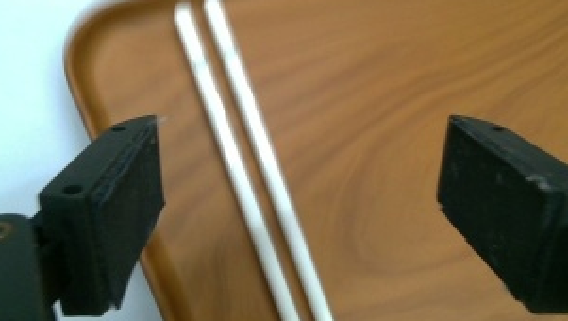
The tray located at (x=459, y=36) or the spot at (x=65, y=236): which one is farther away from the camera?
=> The tray located at (x=459, y=36).
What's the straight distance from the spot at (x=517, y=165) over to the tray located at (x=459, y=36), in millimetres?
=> 162 millimetres.
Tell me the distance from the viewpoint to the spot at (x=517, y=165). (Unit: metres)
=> 0.080 metres.
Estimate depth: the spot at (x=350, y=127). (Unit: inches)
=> 7.1 inches.
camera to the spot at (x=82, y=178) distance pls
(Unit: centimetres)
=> 7.3 centimetres.
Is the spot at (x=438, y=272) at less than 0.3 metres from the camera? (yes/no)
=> Yes.
